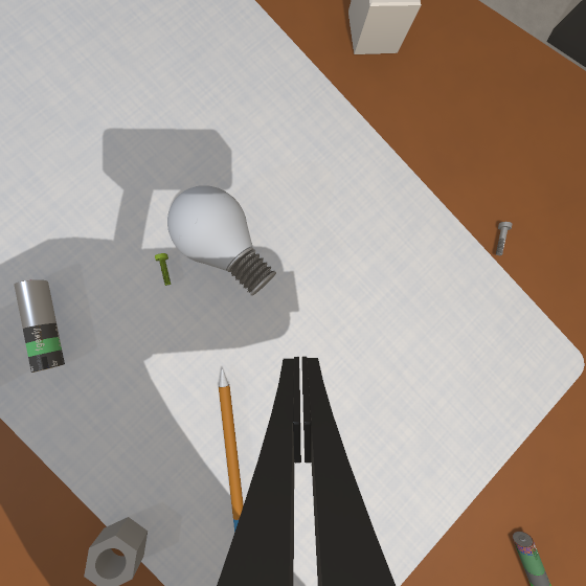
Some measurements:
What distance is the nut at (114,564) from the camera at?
Its depth is about 19.2 cm.
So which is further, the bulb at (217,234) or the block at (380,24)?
Looks like the block.
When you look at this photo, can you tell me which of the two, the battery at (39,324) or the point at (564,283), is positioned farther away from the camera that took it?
The point at (564,283).
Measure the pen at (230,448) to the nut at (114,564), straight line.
Close to 11.5 cm.
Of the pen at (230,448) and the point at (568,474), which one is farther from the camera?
The point at (568,474) is further away.
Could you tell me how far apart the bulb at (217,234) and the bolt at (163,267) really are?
I'd say 6.7 cm.
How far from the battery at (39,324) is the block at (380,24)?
Approximately 35.0 cm.
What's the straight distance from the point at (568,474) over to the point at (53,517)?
approx 42.6 cm
